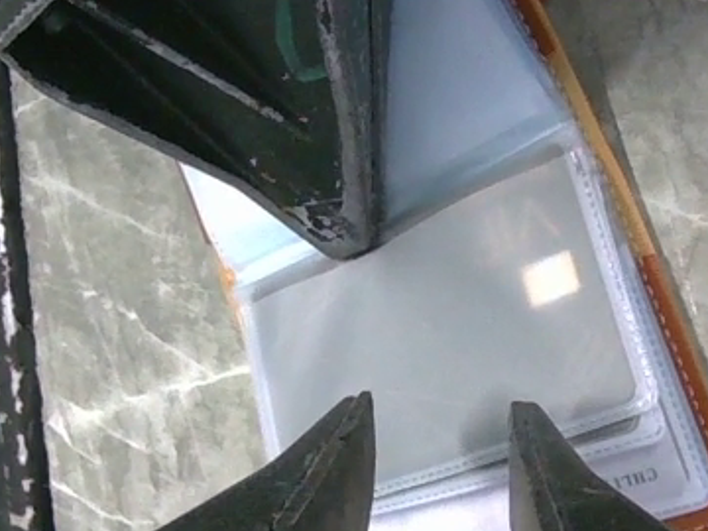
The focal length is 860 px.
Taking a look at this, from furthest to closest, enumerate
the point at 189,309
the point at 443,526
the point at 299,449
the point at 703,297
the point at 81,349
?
the point at 81,349 → the point at 189,309 → the point at 443,526 → the point at 703,297 → the point at 299,449

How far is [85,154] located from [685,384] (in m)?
0.171

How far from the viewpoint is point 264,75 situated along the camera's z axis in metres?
0.159

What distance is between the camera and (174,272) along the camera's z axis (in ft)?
0.766

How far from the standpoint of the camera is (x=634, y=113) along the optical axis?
166 mm

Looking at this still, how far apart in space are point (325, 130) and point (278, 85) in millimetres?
12

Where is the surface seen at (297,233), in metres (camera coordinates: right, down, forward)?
(-0.012, -0.007, 0.202)

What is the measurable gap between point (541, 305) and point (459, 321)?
0.78 inches

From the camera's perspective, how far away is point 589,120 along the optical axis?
6.69 inches

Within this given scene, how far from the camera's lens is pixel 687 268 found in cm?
16.2

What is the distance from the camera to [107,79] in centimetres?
16.3

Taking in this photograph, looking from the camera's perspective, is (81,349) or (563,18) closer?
(563,18)

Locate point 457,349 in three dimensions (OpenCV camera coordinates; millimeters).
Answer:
(23, 19, 190)

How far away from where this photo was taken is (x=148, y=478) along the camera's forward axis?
0.244 m

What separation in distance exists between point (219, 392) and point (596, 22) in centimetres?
13.1

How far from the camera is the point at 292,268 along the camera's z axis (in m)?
0.207

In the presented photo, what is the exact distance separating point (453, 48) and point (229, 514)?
0.104 meters

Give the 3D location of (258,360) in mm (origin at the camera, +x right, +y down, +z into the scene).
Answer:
(-23, 24, 216)

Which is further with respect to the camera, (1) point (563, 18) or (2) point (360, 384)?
(2) point (360, 384)

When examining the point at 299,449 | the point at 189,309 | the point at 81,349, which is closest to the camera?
the point at 299,449

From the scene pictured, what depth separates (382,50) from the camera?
0.163 m

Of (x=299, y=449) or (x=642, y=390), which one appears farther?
(x=642, y=390)

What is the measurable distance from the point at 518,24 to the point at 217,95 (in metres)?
0.058
